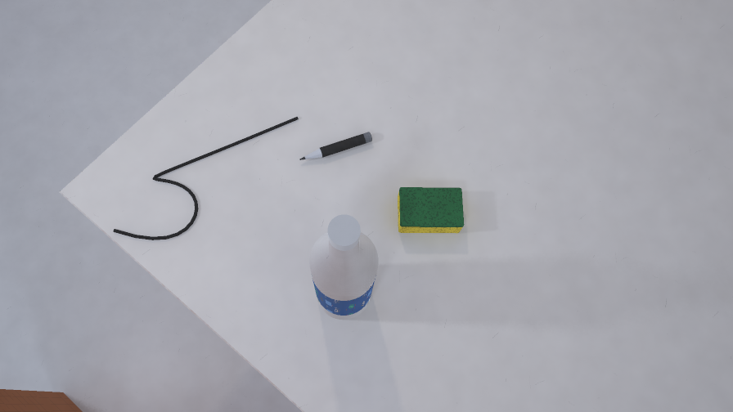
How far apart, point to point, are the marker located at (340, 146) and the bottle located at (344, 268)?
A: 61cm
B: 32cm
B
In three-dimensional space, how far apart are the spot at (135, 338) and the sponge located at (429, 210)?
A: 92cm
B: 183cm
A
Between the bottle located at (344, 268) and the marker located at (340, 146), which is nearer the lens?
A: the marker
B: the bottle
B
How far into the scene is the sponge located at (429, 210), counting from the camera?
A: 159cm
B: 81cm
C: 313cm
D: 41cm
B
